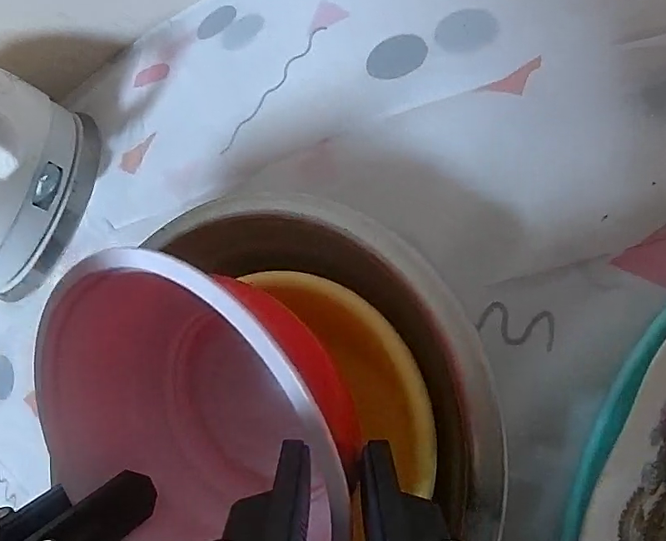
Q1. Range to the steel bowl at pixel (461, 320) in inches? Answer in a sentence.
A1. The camera sees the steel bowl at pixel (461, 320) at a depth of 4.8 inches.

Q2. Is the red bowl at pixel (178, 404) or is the teal plate at pixel (611, 404) the farther one from the camera? Answer in a sentence.
A2. Between the red bowl at pixel (178, 404) and the teal plate at pixel (611, 404), the more distant from the lens is the red bowl.

Q3. Judge whether point (91, 68) lies more than 27 inches away from the camera.
A3. No.

Q4. How far from the camera would you say the yellow bowl at pixel (386, 354) is in inches? Answer in a sentence.
A4. The yellow bowl at pixel (386, 354) appears at a camera distance of 5.0 inches.

Q5. From where the camera is, is point (381, 364) the more distant one compared to point (408, 106)?
A5. No.

